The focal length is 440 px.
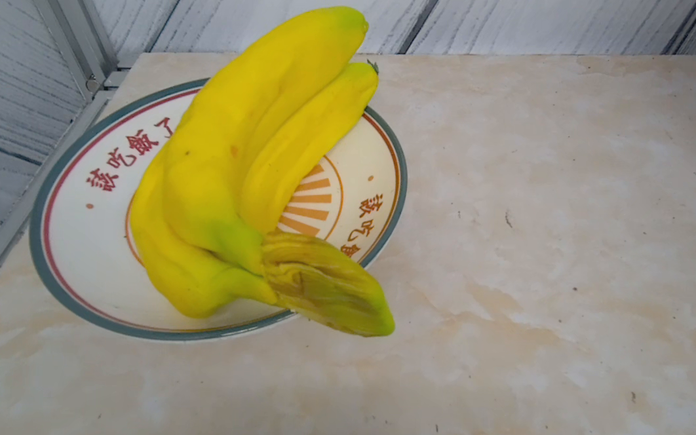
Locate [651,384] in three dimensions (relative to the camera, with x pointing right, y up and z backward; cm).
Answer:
(13.4, -6.9, -18.5)

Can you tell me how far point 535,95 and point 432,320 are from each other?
208mm

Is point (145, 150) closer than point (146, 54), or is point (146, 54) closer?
point (145, 150)

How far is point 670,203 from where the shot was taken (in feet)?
0.858

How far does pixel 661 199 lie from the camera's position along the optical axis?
0.264 meters

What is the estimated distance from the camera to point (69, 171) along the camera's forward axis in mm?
253

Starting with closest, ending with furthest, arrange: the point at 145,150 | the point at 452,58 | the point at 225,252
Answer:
the point at 225,252
the point at 145,150
the point at 452,58

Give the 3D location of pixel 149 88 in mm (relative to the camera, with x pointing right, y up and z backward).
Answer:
(-155, 92, -361)

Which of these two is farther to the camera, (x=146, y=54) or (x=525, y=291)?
(x=146, y=54)

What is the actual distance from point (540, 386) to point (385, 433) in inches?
2.83

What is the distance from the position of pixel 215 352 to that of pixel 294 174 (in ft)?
0.318

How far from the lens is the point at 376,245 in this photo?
209 millimetres

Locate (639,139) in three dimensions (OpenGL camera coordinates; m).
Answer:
(0.196, 0.047, -0.303)

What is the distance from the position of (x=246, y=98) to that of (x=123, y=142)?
0.113m

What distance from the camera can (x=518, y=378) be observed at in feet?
0.618

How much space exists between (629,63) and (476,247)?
0.239 meters

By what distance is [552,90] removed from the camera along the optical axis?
13.52 inches

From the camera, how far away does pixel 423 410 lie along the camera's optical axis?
0.179m

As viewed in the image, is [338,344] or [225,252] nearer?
[225,252]

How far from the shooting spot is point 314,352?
0.198 m

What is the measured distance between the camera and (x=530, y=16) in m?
0.382

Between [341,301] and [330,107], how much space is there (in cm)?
13.7

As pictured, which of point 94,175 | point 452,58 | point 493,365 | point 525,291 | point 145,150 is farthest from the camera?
point 452,58
